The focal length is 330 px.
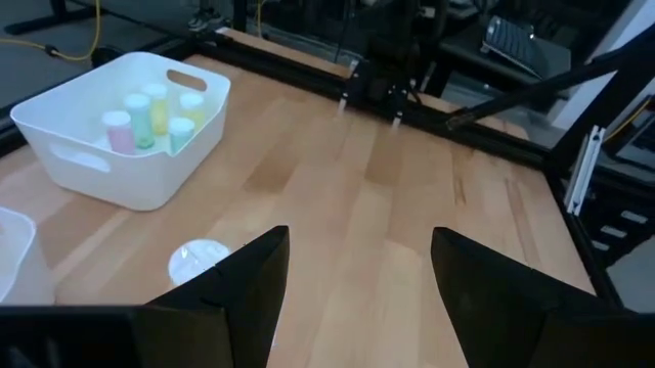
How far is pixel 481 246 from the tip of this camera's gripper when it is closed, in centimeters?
3.7

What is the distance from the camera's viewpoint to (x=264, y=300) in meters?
0.082

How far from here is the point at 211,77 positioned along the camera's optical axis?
1.440 feet

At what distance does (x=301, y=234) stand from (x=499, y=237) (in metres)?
0.283

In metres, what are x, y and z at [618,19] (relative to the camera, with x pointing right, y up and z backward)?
(2.331, 1.355, -2.658)

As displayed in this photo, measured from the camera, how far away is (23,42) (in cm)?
194.6

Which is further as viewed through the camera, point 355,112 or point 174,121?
point 355,112

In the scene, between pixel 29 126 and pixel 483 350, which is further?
pixel 29 126

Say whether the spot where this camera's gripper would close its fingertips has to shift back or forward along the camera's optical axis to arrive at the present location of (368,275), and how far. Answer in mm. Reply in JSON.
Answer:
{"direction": "forward", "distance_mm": 250}

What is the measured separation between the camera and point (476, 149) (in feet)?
2.090

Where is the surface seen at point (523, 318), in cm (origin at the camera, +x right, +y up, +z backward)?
(3.7, -2.5, -6.2)

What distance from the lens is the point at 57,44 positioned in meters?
2.062

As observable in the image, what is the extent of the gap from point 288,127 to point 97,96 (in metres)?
0.255

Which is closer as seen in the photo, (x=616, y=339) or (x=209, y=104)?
(x=616, y=339)

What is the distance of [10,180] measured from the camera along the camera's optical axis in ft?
1.103

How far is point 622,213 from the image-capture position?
2.080 feet

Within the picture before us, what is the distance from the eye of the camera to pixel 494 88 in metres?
0.899

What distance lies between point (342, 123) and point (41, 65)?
2.137m

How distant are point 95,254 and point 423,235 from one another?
1.174 ft

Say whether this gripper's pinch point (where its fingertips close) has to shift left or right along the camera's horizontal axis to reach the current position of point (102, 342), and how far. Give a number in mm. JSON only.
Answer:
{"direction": "left", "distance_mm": 35}

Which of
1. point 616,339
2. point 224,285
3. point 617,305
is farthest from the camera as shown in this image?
point 617,305

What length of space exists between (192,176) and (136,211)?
79 mm

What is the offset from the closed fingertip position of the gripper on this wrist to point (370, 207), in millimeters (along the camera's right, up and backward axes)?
(44, -7, -333)

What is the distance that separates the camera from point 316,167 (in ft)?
1.566

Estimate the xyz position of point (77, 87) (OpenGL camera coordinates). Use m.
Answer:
(-0.274, 0.108, -0.355)

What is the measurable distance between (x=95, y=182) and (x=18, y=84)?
1977 mm

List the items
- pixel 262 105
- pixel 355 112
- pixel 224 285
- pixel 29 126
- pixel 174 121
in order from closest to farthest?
1. pixel 224 285
2. pixel 29 126
3. pixel 174 121
4. pixel 262 105
5. pixel 355 112
